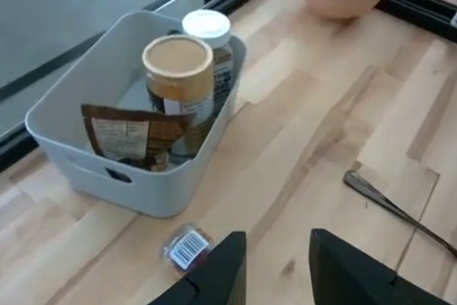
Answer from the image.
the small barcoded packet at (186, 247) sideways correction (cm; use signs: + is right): -6
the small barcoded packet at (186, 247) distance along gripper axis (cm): 15
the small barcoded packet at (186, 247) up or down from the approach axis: down
